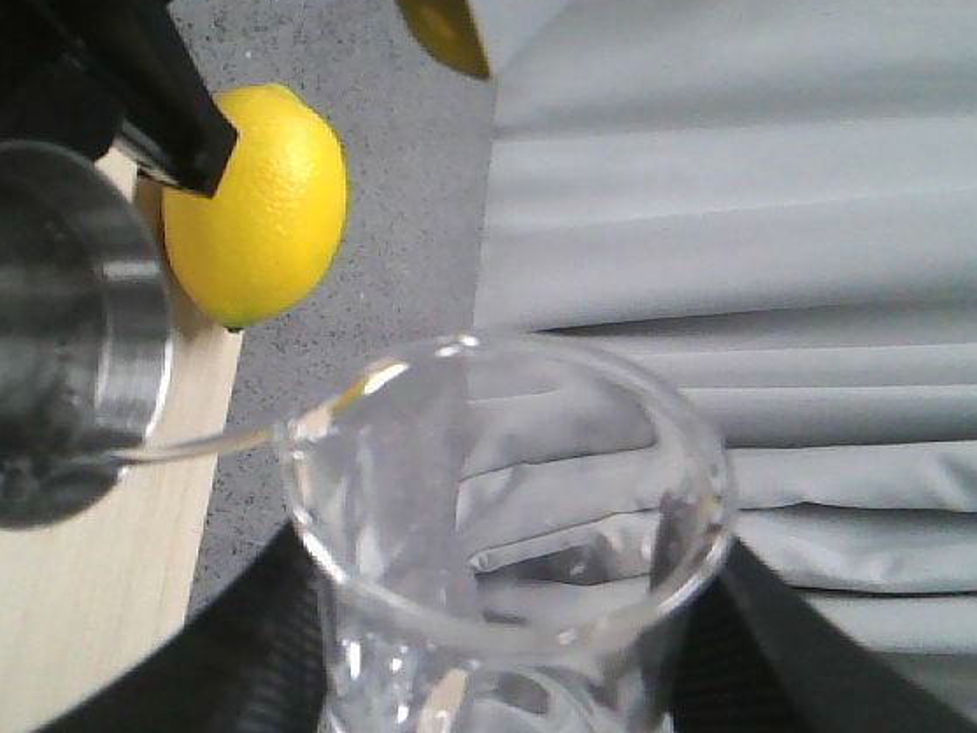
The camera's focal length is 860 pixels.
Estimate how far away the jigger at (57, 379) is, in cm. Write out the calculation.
True size ≈ 4.9 cm
Edge pixels: (57, 146), (57, 521)
Apparent size = 521 - 146 = 375 px
Depth = focal length × true size / apparent size = 860 × 4.9 / 375 = 11.2 cm
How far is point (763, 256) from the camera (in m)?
0.655
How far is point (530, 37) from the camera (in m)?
0.152
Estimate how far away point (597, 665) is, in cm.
8.5
